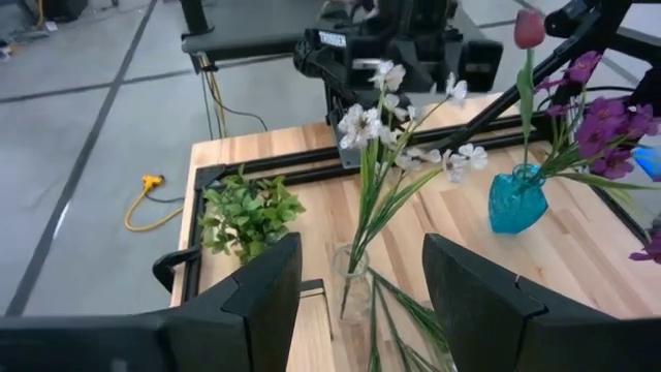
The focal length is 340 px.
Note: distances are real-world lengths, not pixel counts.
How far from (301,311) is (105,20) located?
4528 millimetres

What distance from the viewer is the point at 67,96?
8.683 feet

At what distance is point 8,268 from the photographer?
1639 millimetres

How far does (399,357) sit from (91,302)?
160.3 centimetres

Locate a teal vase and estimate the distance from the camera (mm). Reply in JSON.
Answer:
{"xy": [517, 202], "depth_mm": 518}

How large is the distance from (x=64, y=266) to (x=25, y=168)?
94.4cm

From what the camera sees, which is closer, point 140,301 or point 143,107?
point 140,301

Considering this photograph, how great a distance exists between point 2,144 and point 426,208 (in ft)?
9.80

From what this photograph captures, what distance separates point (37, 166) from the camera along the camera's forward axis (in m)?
2.11

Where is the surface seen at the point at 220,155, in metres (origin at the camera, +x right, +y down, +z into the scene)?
(-0.254, -0.076, 0.750)

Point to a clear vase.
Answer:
[351,281]

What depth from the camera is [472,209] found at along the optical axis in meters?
0.61

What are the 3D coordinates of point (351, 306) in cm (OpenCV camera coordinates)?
(2.8, 17.8, 50.8)

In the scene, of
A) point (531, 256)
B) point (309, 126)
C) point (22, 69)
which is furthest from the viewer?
point (22, 69)

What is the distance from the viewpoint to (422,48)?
395mm

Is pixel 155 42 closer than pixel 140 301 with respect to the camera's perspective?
No

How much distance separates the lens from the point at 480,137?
2.342ft

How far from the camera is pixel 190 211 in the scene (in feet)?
2.09

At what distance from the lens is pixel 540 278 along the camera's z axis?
516 mm
